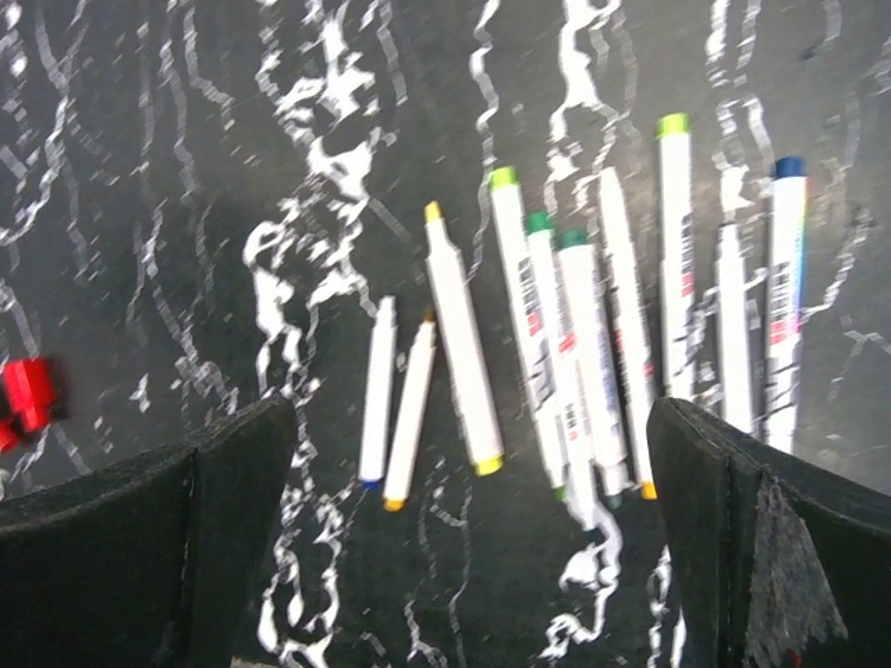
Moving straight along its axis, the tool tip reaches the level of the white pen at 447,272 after 95 mm.
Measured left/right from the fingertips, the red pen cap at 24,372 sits 222 mm left.
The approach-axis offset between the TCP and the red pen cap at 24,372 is 95 mm.
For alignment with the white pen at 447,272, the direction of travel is left.
